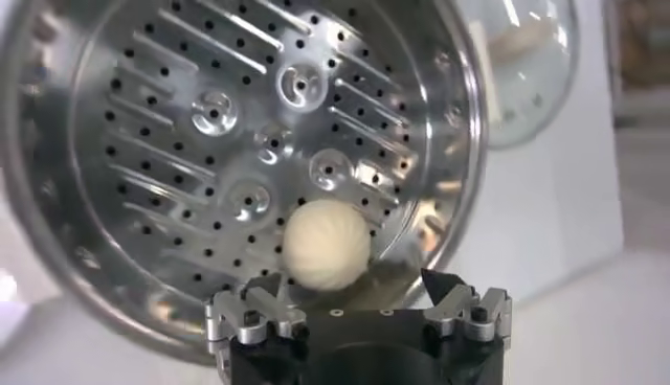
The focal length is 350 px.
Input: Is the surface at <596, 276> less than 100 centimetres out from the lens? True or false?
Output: True.
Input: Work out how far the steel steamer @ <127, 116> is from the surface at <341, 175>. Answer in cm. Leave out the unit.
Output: 16.9
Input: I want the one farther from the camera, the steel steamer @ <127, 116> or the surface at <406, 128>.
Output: surface at <406, 128>
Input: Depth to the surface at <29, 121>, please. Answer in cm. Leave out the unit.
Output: 19.2
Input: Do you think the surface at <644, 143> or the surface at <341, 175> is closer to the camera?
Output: surface at <341, 175>
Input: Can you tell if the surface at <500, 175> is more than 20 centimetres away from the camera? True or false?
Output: True.
